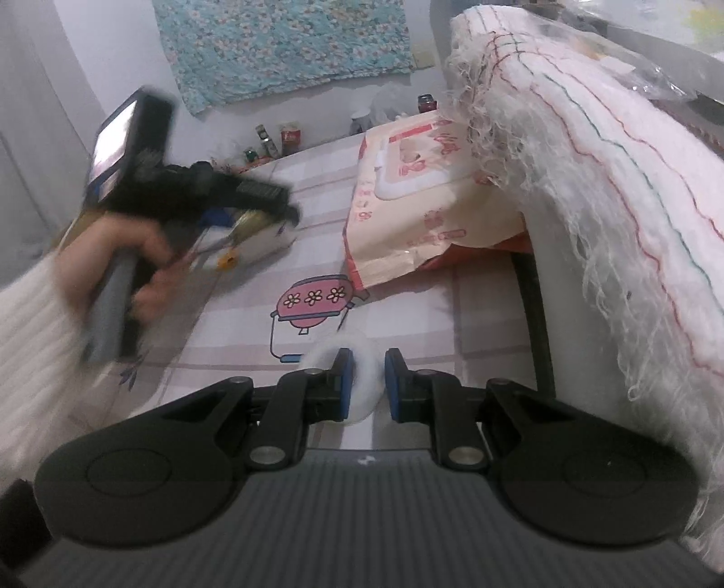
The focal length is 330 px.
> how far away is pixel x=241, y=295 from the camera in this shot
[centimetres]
28.4 centimeters
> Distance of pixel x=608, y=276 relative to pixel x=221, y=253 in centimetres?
35.7 centimeters
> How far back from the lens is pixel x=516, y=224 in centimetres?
17.3 centimeters
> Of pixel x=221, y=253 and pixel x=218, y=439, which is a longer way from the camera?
Pixel x=221, y=253
